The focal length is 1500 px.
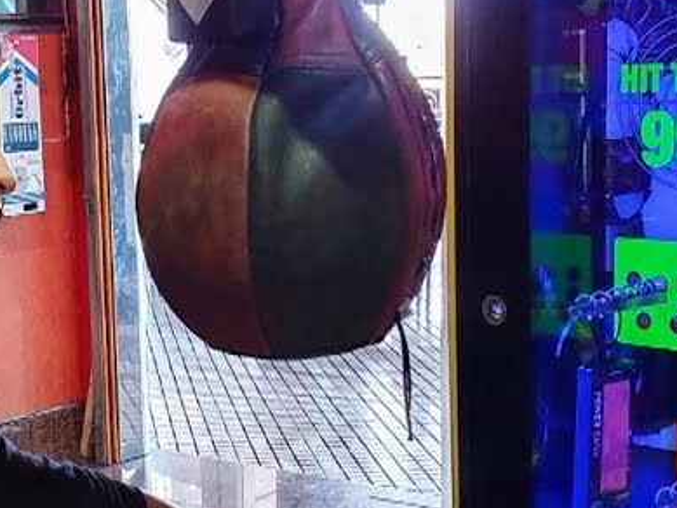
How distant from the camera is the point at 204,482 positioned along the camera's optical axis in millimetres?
5085

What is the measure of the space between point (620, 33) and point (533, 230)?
0.90 feet

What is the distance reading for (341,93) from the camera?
48.5 inches

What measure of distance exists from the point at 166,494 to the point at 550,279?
316cm

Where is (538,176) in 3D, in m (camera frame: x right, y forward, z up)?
(0.26, 1.98, 0.10)

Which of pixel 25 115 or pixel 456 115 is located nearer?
pixel 456 115

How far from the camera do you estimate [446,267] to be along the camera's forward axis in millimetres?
2180

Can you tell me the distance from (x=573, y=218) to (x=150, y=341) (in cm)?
633

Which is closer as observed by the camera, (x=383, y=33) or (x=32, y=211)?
(x=383, y=33)

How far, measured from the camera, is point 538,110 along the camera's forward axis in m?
1.97

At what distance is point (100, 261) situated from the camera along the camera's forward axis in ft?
17.6

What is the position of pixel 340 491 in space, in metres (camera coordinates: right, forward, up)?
(0.00, 4.94, -0.77)

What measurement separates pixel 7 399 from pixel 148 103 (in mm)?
5059

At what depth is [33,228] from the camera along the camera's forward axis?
5.29 meters

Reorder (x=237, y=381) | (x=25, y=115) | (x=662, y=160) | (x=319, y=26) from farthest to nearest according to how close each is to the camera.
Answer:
(x=237, y=381) → (x=25, y=115) → (x=662, y=160) → (x=319, y=26)

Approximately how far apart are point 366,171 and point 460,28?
0.82 m

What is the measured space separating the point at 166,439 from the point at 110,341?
688 millimetres

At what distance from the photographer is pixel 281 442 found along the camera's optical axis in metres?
5.76

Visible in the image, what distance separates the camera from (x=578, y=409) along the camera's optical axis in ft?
6.63

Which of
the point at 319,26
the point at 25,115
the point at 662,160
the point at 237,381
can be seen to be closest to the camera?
the point at 319,26

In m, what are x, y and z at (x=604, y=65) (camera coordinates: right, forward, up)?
(0.33, 1.94, 0.24)

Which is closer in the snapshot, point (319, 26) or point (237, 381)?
point (319, 26)

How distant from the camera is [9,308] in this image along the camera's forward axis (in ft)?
17.2
